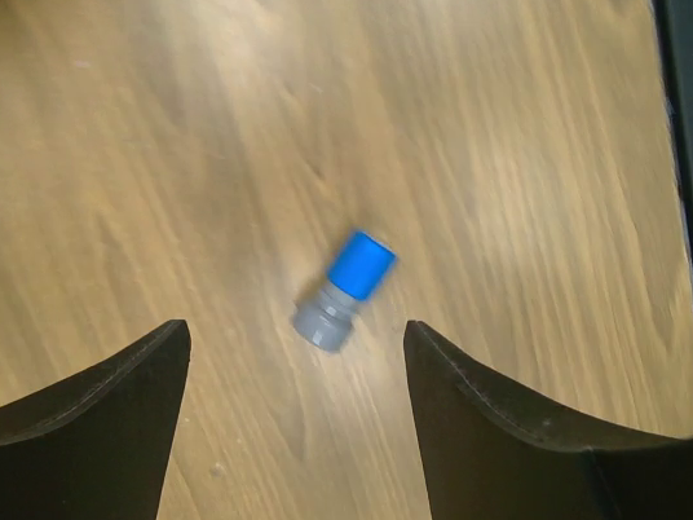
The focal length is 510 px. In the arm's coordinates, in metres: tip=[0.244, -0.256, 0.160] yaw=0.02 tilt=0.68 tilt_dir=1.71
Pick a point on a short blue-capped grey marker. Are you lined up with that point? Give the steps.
Short blue-capped grey marker: pixel (347, 289)
Spot straight below the gripper: (330, 250)
Offset right in the image ≈ 0.011 m
Offset up in the image ≈ -0.016 m
Image right, in the arm's axes = (cos(yaw), sin(yaw)) = (cos(0.02), sin(0.02)) = (1.000, 0.020)
Image up, in the arm's axes = (-sin(yaw), cos(yaw)) = (-0.020, 1.000)
Move = offset right × image right + offset up × image up = 0.011 × (1.000, 0.020) + (-0.016) × (-0.020, 1.000) = (0.011, -0.016) m
New position = tip + move = (0.244, -0.256) + (0.011, -0.016) = (0.255, -0.272) m
Distance to move = √(0.011² + (-0.016)²) = 0.019 m
Lined up (within 0.02 m)? 0.019 < 0.02, so yes
